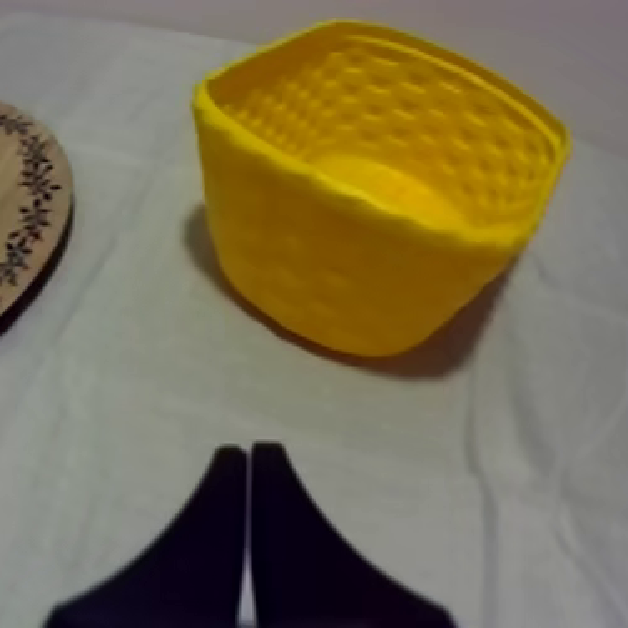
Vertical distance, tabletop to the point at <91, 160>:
0 mm
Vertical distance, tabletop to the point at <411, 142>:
30 mm
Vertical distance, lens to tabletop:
253 mm
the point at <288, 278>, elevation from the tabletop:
42 mm
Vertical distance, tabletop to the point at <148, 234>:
0 mm
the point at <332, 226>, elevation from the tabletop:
85 mm
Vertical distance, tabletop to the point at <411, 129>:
39 mm
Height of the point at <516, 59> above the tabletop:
56 mm
